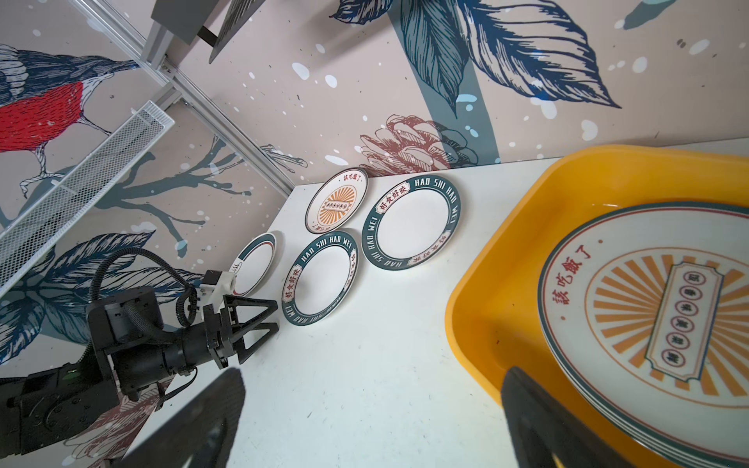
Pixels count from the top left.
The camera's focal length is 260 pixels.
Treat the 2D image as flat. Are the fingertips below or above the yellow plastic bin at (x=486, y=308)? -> Below.
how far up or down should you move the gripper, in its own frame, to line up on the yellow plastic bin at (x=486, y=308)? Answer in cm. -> Down by 11.3 centimeters.
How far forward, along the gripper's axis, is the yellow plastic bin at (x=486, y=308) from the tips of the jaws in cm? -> About 15.6 centimeters.
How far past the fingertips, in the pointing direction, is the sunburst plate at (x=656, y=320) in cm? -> About 8.8 centimeters.
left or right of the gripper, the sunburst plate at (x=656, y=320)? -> Right.
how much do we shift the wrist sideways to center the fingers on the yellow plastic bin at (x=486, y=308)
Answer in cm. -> Right by 12.5 centimeters.
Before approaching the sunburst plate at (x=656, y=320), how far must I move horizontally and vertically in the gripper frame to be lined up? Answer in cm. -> Right by 22.2 centimeters; down by 6.3 centimeters.
